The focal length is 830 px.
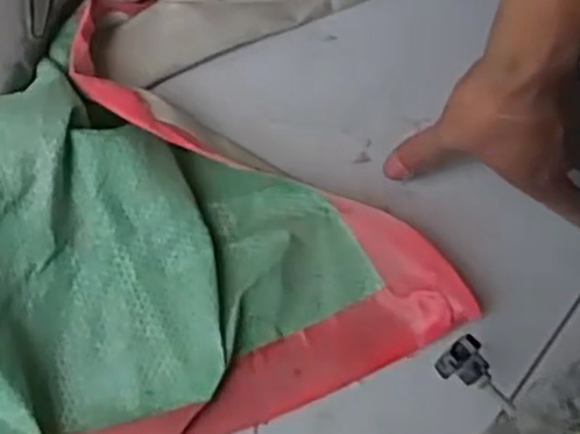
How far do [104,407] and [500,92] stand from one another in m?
0.308

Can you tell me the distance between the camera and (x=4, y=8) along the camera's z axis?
559mm

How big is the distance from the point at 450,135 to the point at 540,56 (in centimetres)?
10.4

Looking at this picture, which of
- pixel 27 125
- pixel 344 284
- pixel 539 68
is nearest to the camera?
pixel 539 68

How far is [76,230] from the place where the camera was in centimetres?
53.8

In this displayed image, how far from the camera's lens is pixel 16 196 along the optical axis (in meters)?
0.508

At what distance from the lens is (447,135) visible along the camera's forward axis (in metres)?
0.528

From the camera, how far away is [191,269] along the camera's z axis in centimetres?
55.0

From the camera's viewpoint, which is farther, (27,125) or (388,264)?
(388,264)

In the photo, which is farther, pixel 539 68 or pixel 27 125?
pixel 27 125

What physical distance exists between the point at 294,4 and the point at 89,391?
0.338 metres

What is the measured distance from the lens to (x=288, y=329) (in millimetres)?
565

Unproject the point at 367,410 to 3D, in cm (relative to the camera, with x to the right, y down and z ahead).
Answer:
(4.8, 12.3, 55.2)

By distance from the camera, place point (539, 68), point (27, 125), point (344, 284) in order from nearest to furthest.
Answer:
point (539, 68) < point (27, 125) < point (344, 284)

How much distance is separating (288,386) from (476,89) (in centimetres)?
22.4

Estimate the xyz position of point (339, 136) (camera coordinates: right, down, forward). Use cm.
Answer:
(3.7, -6.2, 64.1)

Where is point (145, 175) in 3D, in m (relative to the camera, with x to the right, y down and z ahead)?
(-0.097, -0.028, 0.542)

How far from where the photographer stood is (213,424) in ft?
1.775

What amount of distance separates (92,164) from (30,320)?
108 millimetres

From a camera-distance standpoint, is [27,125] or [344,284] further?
[344,284]

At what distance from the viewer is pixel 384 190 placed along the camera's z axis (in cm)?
60.9

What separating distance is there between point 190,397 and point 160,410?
0.021 m

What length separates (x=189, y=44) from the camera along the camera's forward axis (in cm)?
63.3
